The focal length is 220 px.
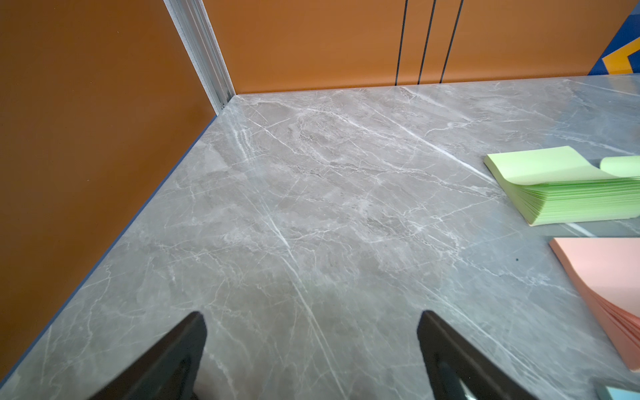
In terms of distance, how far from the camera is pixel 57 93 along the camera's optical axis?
21.6 centimetres

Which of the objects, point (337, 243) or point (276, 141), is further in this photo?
point (276, 141)

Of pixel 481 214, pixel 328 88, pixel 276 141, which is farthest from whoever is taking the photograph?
pixel 328 88

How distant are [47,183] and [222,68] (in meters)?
0.32

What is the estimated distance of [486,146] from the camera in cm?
24.8

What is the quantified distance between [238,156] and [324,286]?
203 millimetres

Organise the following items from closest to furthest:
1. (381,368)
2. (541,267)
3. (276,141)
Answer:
(381,368), (541,267), (276,141)

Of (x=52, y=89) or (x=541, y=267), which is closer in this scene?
(x=541, y=267)

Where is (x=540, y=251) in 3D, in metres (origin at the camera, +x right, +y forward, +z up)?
(0.173, 0.170, -0.040)

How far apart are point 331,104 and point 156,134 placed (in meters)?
0.26

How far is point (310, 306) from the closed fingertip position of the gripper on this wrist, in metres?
0.08

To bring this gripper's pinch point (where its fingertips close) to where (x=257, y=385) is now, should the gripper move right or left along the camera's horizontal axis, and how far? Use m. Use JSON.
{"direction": "left", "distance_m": 0.035}

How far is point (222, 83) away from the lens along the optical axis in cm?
44.1

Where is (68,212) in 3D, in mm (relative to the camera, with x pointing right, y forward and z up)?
(-235, 215, -14)

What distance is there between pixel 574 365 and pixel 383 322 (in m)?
0.10

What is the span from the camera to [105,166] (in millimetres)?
249

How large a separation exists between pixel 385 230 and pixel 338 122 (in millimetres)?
176

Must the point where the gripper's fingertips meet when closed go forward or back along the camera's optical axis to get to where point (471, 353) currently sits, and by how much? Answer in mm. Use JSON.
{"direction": "back", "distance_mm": 24}

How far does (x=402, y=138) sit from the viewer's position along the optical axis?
0.908ft

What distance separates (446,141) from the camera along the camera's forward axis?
0.860 feet

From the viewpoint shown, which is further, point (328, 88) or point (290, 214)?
point (328, 88)

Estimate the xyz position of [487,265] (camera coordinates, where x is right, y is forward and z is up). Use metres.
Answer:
(0.132, 0.169, -0.049)

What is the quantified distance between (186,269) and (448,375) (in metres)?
0.20

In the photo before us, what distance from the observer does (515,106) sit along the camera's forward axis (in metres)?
0.29

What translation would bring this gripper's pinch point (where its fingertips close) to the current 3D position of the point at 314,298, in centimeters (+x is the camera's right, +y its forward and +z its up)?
(0.1, 7.6, -2.3)

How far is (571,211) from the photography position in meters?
0.18

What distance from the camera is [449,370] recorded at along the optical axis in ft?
0.27
